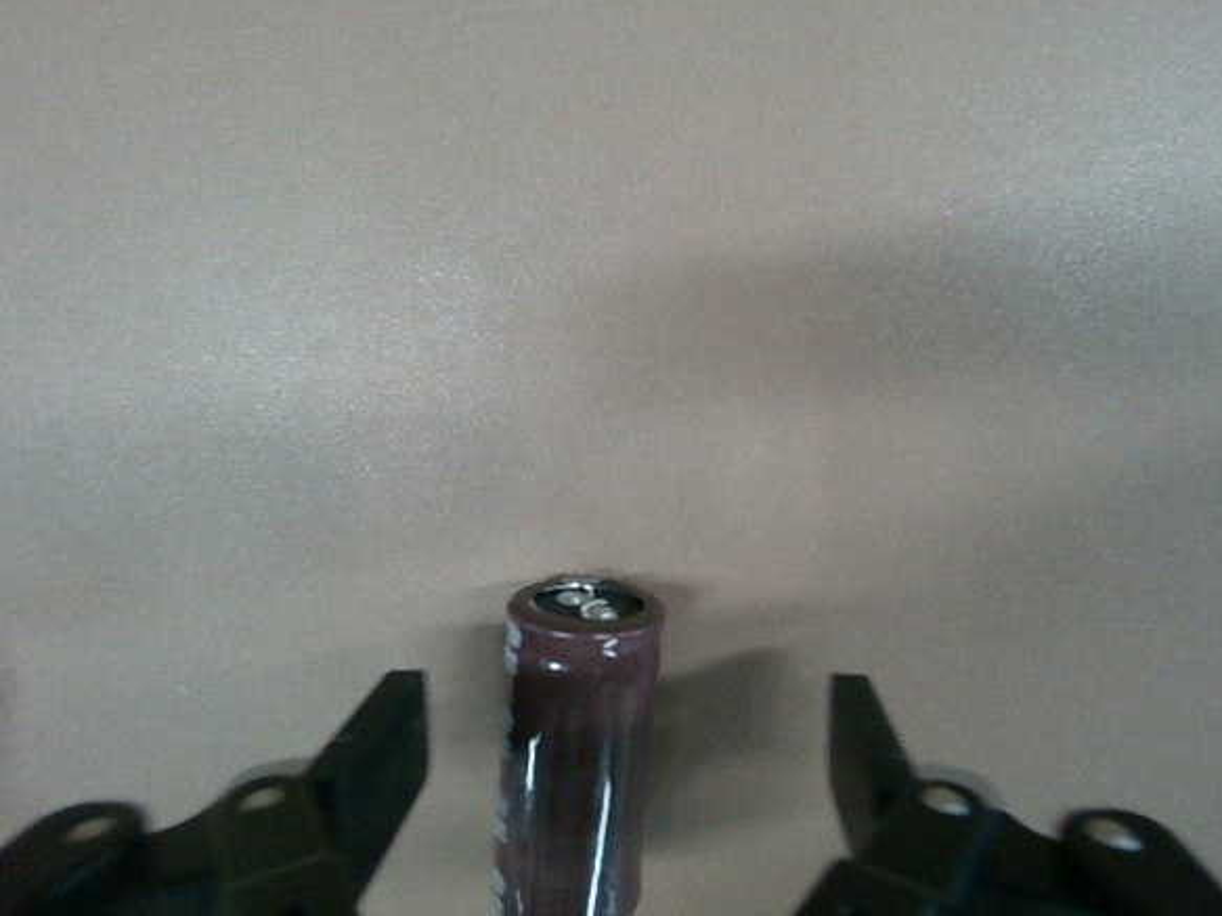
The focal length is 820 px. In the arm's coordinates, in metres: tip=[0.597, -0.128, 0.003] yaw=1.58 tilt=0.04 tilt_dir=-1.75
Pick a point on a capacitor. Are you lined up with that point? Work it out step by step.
Capacitor: pixel (583, 634)
Where the gripper would land: (626, 728)
Gap right in the image ≈ -0.005 m
Gap up in the image ≈ 0.027 m
Image right, in the arm's axes = (cos(yaw), sin(yaw)) = (cos(1.58), sin(1.58)) = (-0.009, 1.000)
Image up, in the arm's axes = (-sin(yaw), cos(yaw)) = (-1.000, -0.009)
Move = gap right · image right + gap up · image up = -0.005 · (-0.009, 1.000) + 0.027 · (-1.000, -0.009) = (-0.027, -0.005) m
Target = tip + move = (0.597, -0.128) + (-0.027, -0.005) = (0.570, -0.133) m
Length of the move = √((-0.027)² + (-0.005)²) = 0.027 m
Lined up (within 0.02 m)? 0.027 ≥ 0.02, so no
